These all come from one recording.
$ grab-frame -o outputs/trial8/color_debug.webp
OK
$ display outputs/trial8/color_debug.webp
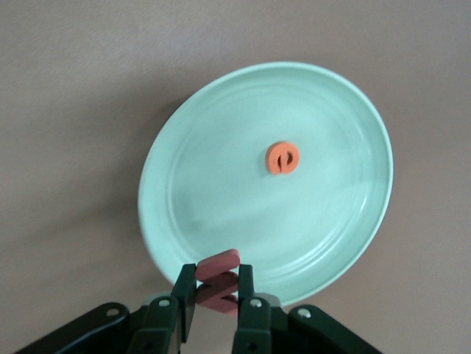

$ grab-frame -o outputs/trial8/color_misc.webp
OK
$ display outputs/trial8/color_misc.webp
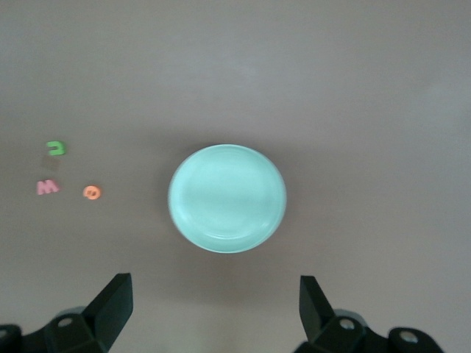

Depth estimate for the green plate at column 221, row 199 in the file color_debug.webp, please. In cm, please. 22.6cm
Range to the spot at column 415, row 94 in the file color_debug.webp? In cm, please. 23.7cm
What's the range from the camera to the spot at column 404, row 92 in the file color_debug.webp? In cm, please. 23.4cm
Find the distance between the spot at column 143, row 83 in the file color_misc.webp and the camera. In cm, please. 46.4cm
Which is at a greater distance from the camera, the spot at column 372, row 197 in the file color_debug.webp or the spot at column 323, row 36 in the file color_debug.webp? the spot at column 372, row 197 in the file color_debug.webp
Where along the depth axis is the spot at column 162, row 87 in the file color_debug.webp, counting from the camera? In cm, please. 19.4cm
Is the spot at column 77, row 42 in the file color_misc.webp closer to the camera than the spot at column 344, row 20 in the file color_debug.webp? no
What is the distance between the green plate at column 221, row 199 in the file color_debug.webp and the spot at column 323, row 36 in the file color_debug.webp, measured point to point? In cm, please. 14.3cm
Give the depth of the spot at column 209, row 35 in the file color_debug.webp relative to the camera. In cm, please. 19.0cm
